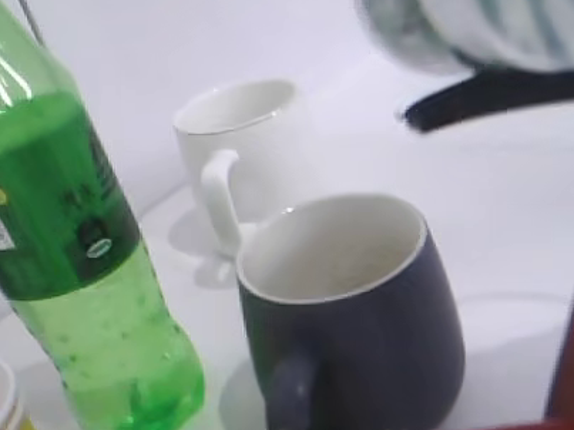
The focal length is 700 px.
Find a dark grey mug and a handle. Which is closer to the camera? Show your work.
Dark grey mug: pixel (392, 321), depth ~ 25.3 cm
Handle: pixel (215, 194), depth ~ 38.9 cm
Depths: 25.3 < 38.9
Answer: dark grey mug
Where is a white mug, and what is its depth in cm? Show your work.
Location: (247, 135)
Edge pixels: (191, 183), (314, 142)
Size in the image = sqrt((314 - 191)**2 + (183 - 142)**2) = 130 px
Real size ~ 7.9 cm
Distance from the camera = focal length * real size / size in the image = 700 * 7.9 / 130 = 42.5 cm
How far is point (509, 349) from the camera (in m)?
0.326
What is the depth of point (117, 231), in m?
0.278
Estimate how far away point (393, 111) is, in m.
0.590
